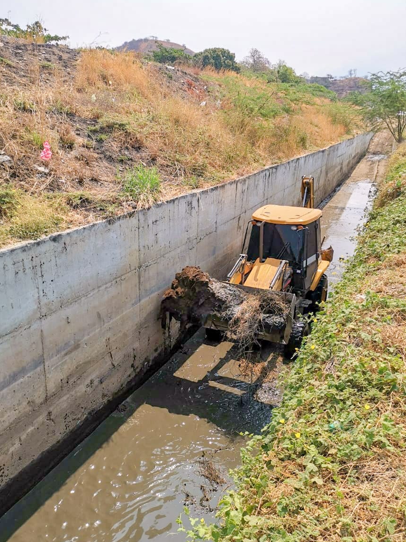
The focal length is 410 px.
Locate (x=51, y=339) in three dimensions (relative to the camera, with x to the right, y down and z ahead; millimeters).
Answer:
(-1840, 824, 4984)

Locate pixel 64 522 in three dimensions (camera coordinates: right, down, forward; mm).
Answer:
(-1534, 2772, 4590)

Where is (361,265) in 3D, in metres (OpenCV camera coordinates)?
(2.83, -0.11, 7.26)

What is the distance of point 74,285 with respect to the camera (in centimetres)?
524

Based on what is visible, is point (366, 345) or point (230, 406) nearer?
point (366, 345)

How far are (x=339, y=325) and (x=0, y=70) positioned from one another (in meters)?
9.31

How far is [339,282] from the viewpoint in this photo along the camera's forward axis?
684 cm

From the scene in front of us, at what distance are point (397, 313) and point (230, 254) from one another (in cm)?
540

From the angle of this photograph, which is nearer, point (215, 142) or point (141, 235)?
point (141, 235)

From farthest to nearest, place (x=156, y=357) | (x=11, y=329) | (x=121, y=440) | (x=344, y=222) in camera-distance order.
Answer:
(x=344, y=222) > (x=156, y=357) > (x=121, y=440) > (x=11, y=329)

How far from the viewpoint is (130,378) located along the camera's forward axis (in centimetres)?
662

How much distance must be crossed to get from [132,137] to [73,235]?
15.2 feet

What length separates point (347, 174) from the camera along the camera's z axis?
90.4 feet

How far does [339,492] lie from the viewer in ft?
9.22

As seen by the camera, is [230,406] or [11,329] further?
[230,406]

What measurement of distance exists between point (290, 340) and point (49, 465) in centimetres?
401

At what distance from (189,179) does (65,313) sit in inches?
179

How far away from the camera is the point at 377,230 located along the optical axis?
8969 millimetres

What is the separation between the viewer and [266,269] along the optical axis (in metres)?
7.22

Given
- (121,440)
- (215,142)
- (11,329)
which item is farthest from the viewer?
(215,142)

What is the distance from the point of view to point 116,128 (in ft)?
30.0

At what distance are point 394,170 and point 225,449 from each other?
14.8 m

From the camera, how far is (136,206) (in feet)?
21.3
